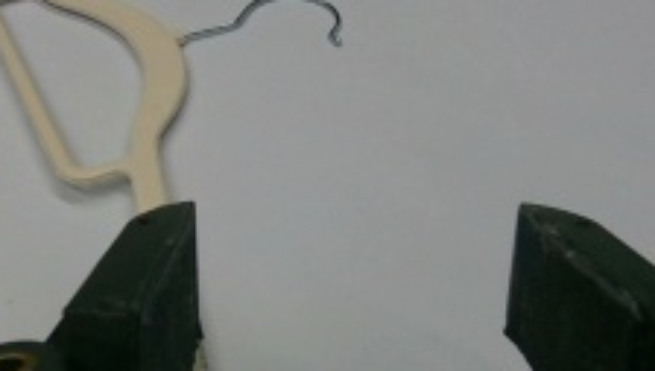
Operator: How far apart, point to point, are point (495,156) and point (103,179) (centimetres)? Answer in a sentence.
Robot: The segment joining point (495,156) and point (103,179) has a length of 14.7 cm.
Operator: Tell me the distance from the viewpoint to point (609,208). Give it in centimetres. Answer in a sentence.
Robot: Looking through the camera, point (609,208) is about 23.2 cm away.
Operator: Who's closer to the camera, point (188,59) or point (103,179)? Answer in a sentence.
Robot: Of point (103,179) and point (188,59), the one nearer the lens is point (103,179).
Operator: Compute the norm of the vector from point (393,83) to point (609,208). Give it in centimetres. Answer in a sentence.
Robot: A string stretched from point (393,83) to point (609,208) would measure 10.2 cm.
